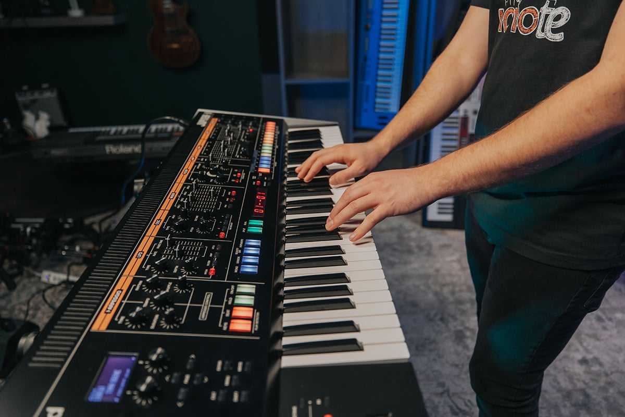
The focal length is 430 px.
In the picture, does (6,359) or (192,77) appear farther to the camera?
(192,77)

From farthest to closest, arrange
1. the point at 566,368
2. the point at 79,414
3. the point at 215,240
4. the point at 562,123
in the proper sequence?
the point at 566,368 → the point at 215,240 → the point at 562,123 → the point at 79,414

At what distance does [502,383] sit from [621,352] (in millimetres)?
1146

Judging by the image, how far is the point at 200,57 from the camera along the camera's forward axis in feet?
9.90

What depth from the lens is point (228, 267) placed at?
31.9 inches

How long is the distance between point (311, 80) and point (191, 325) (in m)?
2.18

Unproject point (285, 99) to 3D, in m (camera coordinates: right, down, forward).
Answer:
(-0.17, -0.69, 2.69)

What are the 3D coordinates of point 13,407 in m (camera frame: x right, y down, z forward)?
(-0.39, 0.26, 0.55)

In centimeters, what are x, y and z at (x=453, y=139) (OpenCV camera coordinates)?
(83, -40, 251)

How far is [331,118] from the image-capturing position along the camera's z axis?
3.08m

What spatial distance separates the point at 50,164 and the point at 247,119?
232cm

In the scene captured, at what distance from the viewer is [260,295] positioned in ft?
2.47

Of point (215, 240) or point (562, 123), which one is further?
point (215, 240)

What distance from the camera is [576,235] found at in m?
0.83

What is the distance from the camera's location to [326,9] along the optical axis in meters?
2.73

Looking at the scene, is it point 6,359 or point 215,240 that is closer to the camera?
point 215,240

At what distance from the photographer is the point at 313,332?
27.4 inches

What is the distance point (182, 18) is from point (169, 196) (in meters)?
2.25

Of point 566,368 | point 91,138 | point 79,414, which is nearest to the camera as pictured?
point 79,414

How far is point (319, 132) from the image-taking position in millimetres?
1430

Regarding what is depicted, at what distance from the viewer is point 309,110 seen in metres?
3.05

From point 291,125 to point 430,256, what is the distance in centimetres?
125

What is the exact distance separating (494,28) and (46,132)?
2.93 metres
